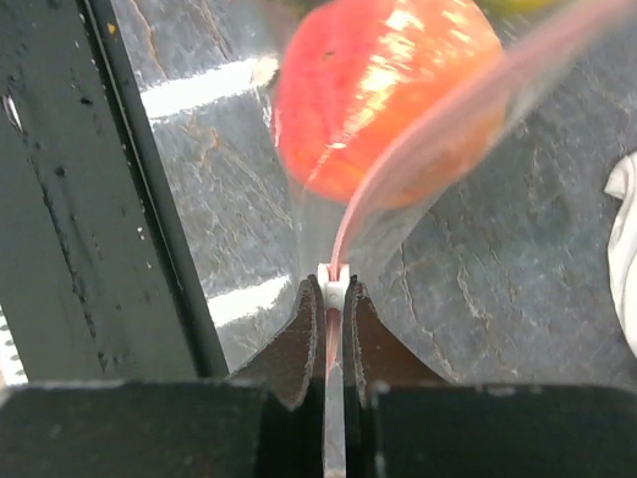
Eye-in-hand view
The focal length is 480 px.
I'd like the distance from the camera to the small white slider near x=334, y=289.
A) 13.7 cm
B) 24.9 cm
A
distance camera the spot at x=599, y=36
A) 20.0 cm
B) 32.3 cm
B
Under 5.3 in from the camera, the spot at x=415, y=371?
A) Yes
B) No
A
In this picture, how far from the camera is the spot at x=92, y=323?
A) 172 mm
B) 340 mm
B
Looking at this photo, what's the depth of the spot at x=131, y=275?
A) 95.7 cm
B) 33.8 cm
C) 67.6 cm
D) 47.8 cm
B
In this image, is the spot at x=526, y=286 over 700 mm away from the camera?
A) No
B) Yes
A
